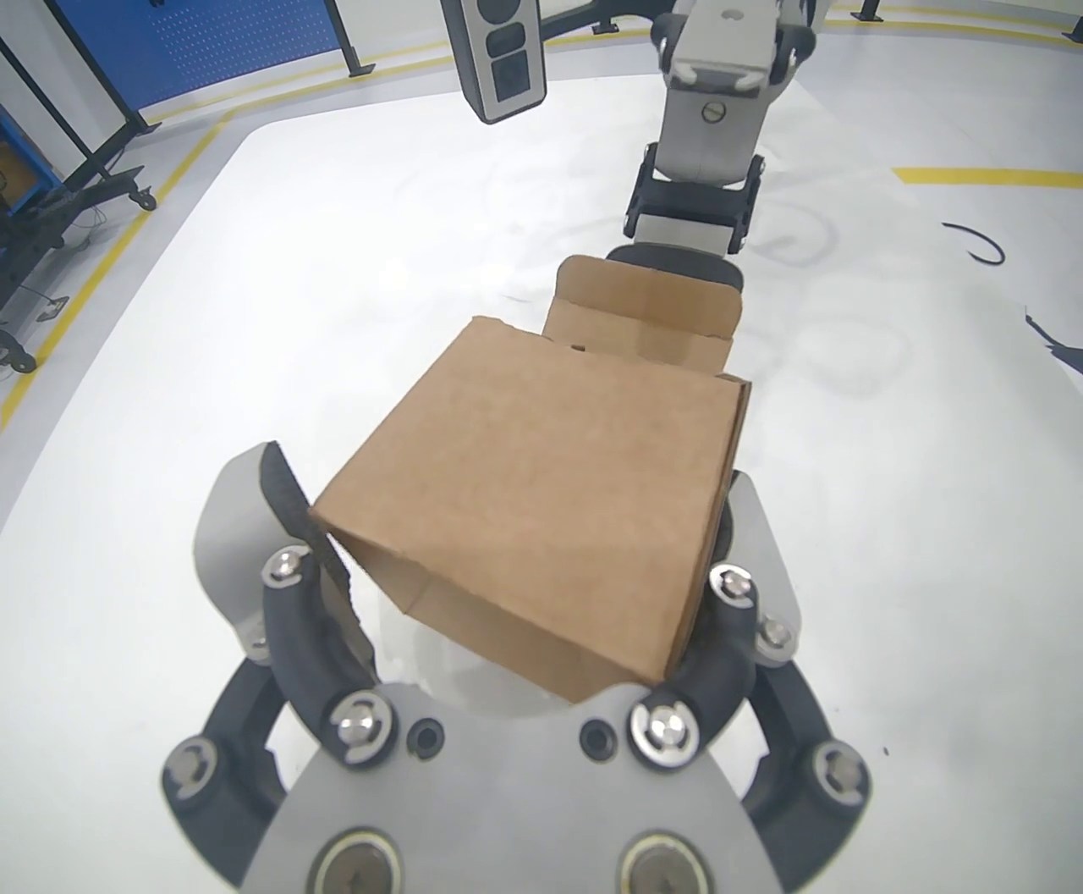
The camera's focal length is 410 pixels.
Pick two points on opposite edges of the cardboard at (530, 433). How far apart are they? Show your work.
True size: about 8.4 cm
Opposite edges: (421, 378), (716, 528)
Apparent size = sqrt((716 - 421)^2 + (528 - 378)^2) = 331 px
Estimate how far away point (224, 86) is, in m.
2.307
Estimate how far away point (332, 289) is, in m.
0.271
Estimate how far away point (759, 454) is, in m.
0.183
